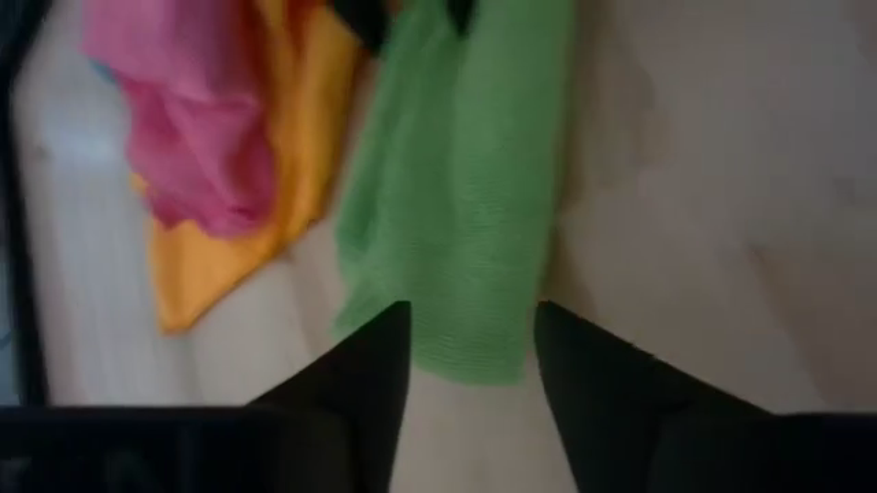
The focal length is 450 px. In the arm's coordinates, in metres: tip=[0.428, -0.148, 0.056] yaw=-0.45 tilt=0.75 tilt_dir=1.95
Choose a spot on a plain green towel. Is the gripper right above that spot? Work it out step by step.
Plain green towel: at (443, 233)
Going straight down, the gripper lands at: (561, 321)
Gap right in the picture: about -0.026 m
Gap up in the picture: about 0.029 m
Picture right, in the arm's axes = (cos(yaw), sin(yaw)) = (cos(-0.45), sin(-0.45)) = (0.900, -0.435)
Picture up, in the arm's axes = (-sin(yaw), cos(yaw)) = (0.435, 0.900)
Move = gap right * picture right + gap up * picture up = -0.026 * (0.900, -0.435) + 0.029 * (0.435, 0.900) = (-0.011, 0.037) m
New position = tip + move = (0.428, -0.148) + (-0.011, 0.037) = (0.417, -0.111) m
Distance to move = sqrt((-0.011)^2 + 0.037^2) = 0.039 m
Lined up (within 0.02 m)? 0.039 >= 0.02, so no
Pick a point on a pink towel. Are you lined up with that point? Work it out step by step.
Pink towel: at (169, 45)
Going straight down, the gripper lands at: (561, 321)
Gap right in the picture: about -0.138 m
Gap up in the picture: about 0.115 m
Picture right, in the arm's axes = (cos(yaw), sin(yaw)) = (cos(-0.45), sin(-0.45)) = (0.900, -0.435)
Picture up, in the arm's axes = (-sin(yaw), cos(yaw)) = (0.435, 0.900)
Move = gap right * picture right + gap up * picture up = -0.138 * (0.900, -0.435) + 0.115 * (0.435, 0.900) = (-0.074, 0.164) m
New position = tip + move = (0.428, -0.148) + (-0.074, 0.164) = (0.354, 0.016) m
Distance to move = sqrt((-0.074)^2 + 0.164^2) = 0.180 m
Lined up (within 0.02 m)? 0.180 >= 0.02, so no
